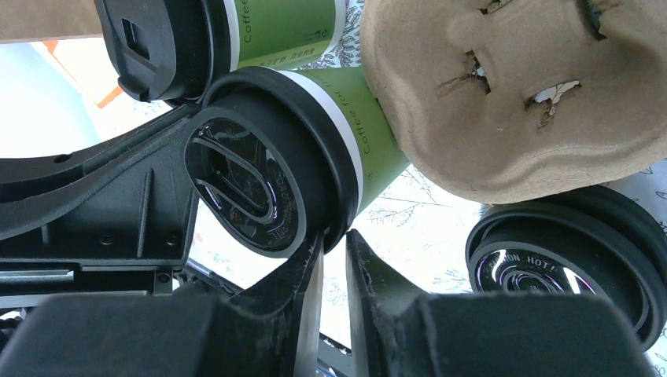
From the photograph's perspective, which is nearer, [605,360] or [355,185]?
[605,360]

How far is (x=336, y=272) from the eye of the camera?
33.6 cm

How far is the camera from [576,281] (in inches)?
5.76

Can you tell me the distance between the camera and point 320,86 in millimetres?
131

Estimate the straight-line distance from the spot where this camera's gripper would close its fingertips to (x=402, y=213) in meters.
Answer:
0.117

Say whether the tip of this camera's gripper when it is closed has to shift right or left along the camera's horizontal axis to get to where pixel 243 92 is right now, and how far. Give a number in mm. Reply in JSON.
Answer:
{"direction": "left", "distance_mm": 35}

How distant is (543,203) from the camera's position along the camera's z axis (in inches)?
6.26

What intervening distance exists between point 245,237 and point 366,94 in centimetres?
8.4

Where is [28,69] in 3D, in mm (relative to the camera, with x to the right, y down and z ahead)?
(-543, -217, 594)

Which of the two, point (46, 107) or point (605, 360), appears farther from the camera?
point (46, 107)

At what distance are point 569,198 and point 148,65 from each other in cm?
20.3

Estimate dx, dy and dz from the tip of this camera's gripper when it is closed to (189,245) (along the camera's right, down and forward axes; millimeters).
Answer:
(-75, 9, 26)

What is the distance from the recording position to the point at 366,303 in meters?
0.069

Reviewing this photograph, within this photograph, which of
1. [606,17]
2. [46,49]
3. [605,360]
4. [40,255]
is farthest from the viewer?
[46,49]

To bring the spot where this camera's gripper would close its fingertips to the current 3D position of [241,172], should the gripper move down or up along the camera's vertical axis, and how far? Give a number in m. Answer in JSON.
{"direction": "up", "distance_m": 0.027}

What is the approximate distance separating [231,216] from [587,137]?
14.3 cm

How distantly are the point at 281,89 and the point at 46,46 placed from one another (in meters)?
0.604

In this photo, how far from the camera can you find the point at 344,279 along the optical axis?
33.2 centimetres

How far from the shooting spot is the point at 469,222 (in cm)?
22.3

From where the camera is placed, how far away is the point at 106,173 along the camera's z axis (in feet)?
0.479

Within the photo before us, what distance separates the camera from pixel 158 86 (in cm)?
15.5

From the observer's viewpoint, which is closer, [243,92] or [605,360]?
[605,360]

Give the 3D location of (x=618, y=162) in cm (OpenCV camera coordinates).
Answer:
(8.9, -1.0, 10.7)

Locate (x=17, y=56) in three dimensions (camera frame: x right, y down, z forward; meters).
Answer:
(-0.549, -0.235, 0.581)

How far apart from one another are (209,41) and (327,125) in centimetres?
6.8

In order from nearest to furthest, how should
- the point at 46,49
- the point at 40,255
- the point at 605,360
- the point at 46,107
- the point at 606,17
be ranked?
the point at 605,360
the point at 606,17
the point at 40,255
the point at 46,49
the point at 46,107

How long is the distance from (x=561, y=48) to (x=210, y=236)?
18.36 inches
